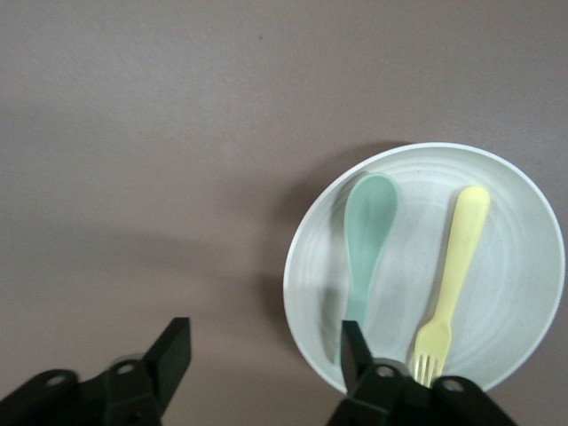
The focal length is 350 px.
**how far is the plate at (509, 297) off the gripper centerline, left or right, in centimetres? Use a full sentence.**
Taken left-right from the claw, the plate at (509, 297) is located 18.8 cm to the right.

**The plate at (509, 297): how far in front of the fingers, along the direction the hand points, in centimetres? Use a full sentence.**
The forward offset of the plate at (509, 297) from the gripper's fingertips along the approach axis is 10.7 cm.

